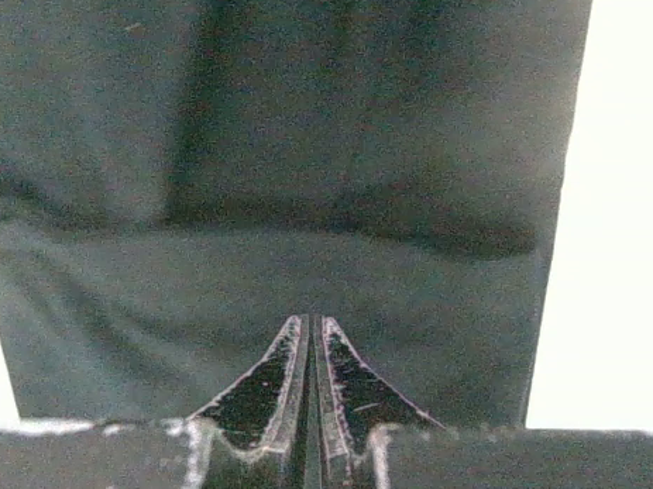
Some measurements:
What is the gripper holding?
The gripper doesn't appear to be holding anything.
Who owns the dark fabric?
Can't tell from the photo.
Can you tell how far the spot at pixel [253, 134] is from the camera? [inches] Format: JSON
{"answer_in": 8}
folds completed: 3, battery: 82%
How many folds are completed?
3 folds
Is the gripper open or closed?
It looks closed.
